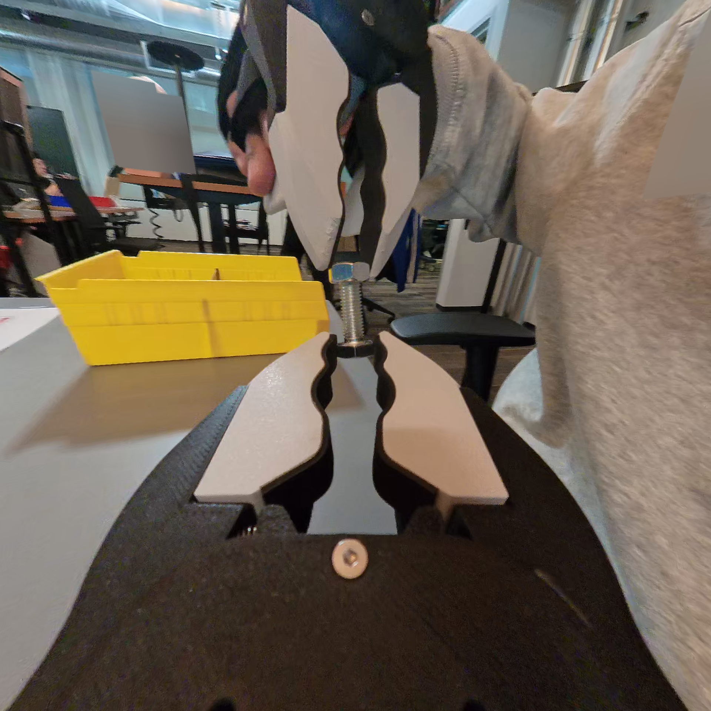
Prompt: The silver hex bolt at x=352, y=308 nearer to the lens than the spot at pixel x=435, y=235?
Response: yes

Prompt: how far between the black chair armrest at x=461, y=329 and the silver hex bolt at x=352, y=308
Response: 0.354 meters

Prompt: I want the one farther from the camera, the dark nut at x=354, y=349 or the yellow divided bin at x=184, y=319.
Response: the yellow divided bin

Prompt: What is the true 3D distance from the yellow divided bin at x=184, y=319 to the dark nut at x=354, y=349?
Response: 0.295 meters

